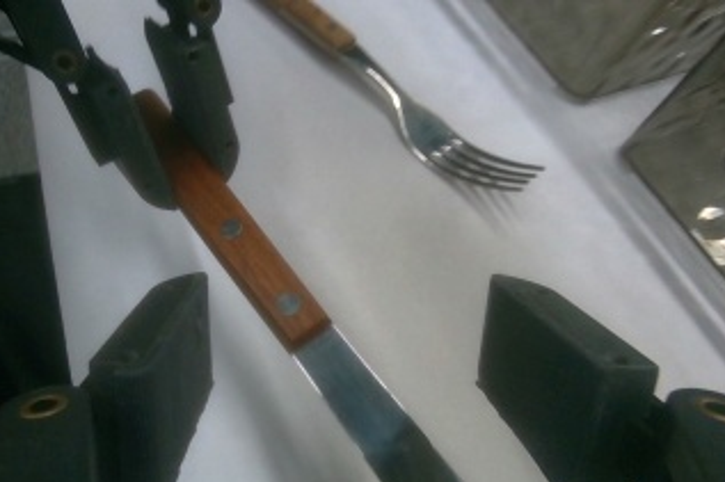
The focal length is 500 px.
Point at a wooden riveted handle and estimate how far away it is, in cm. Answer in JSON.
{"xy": [243, 247], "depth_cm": 11.3}
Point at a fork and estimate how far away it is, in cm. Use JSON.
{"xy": [442, 149], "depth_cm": 21.2}
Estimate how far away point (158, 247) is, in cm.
17.9
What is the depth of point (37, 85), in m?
0.209
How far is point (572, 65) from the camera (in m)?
0.227
